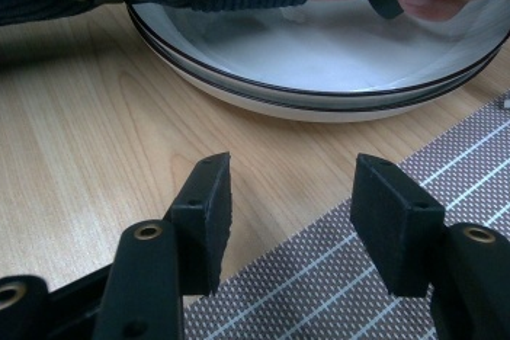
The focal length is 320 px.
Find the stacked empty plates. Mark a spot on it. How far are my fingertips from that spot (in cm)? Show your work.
Where the fingertips would meet: pixel (285, 183), depth ≈ 11.2 cm
Stacked empty plates: pixel (317, 71), depth ≈ 15.0 cm
Ahead = object depth − fingertip depth = 15.0 − 11.2 = 3.8 cm
Right of the fingertips ≈ 1.8 cm
Down from the fingertips ≈ -5.1 cm
Straight-line distance = √(ahead² + right² + down²) = √(3.8² + 1.8² + (-5.1)²) = 6.6 cm
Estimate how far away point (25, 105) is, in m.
0.148
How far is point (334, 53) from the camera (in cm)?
15.6
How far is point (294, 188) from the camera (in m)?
0.128
